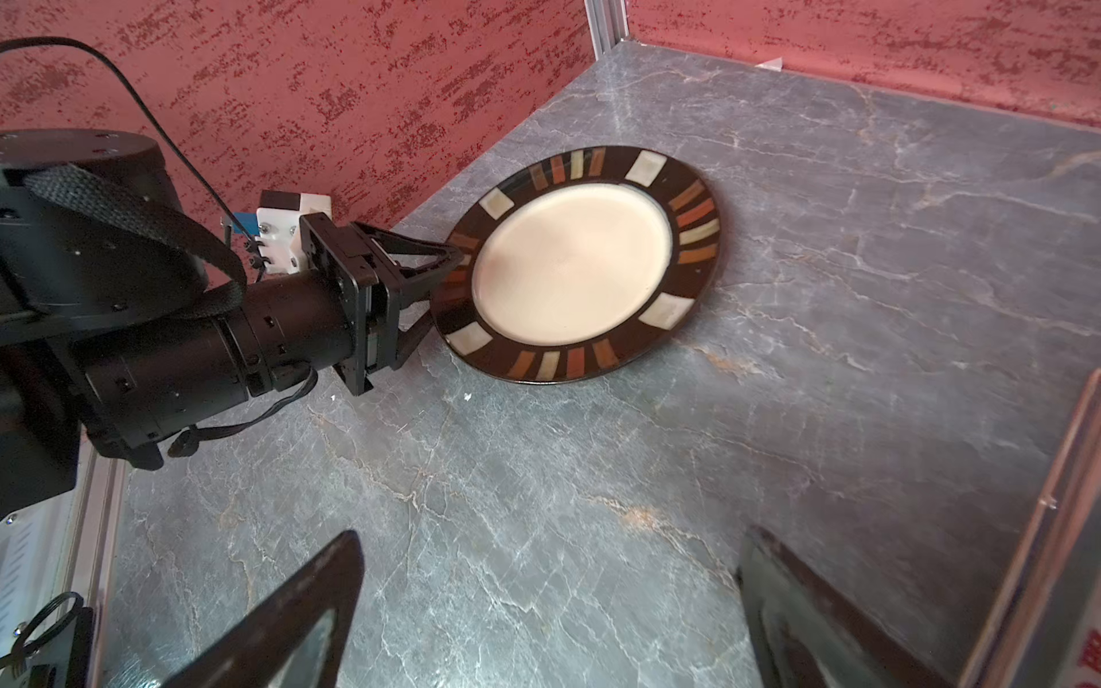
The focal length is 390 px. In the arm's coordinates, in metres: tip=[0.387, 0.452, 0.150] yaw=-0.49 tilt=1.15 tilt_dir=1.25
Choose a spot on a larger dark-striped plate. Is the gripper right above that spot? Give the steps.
Larger dark-striped plate: pixel (518, 362)
Going straight down, the gripper lands at: (629, 601)
Error right in the image ~ -0.054 m
Error up in the image ~ 0.129 m
Image right, in the arm's axes = (cos(yaw), sin(yaw)) = (cos(-0.49), sin(-0.49)) = (0.882, -0.471)
Image up, in the arm's axes = (-sin(yaw), cos(yaw)) = (0.471, 0.882)
Move = error right * image right + error up * image up = -0.054 * (0.882, -0.471) + 0.129 * (0.471, 0.882) = (0.013, 0.139) m
Goal = tip + move = (0.387, 0.452) + (0.013, 0.139) = (0.400, 0.591) m
Length of the move = sqrt(0.013**2 + 0.139**2) = 0.140 m
Lined up (within 0.02 m)? 0.140 >= 0.02, so no
